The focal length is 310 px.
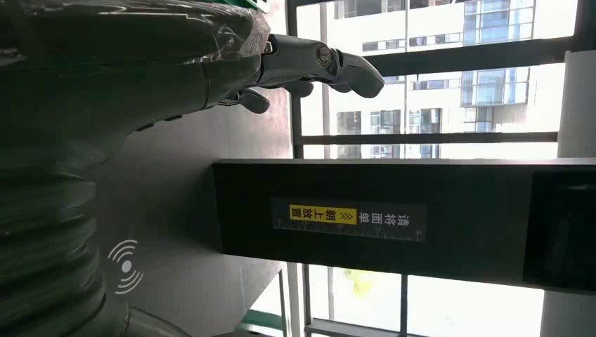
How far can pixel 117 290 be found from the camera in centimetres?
29.5
